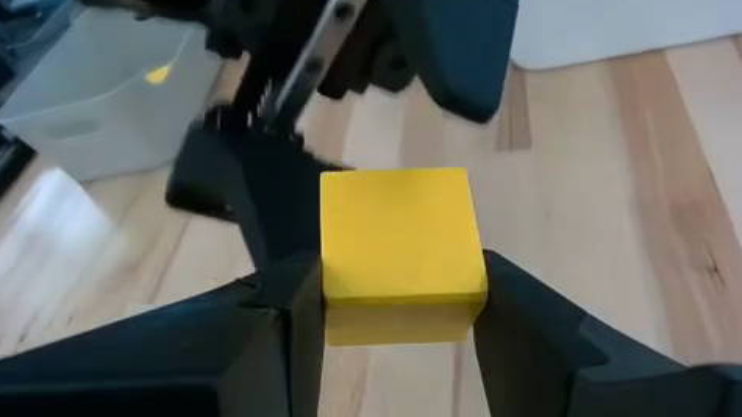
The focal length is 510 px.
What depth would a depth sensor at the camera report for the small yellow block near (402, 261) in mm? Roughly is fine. 96 millimetres.
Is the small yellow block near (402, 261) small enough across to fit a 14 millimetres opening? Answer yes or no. No.
